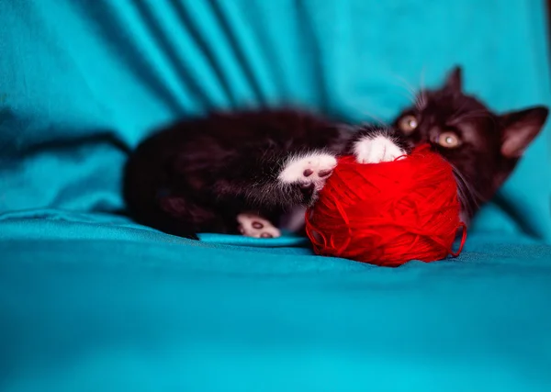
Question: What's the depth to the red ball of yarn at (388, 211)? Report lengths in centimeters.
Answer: I'd estimate 37.6 cm.

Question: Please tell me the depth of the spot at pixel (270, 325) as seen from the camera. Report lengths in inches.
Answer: 12.4 in.

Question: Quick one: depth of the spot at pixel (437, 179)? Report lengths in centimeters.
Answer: It's about 38.5 cm away.

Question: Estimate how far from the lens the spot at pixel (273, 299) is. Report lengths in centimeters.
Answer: About 32.5 cm from the camera.

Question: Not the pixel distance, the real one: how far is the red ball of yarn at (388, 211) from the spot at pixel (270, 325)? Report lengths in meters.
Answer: The distance is about 0.098 m.

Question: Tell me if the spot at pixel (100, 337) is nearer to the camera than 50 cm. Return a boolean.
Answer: true

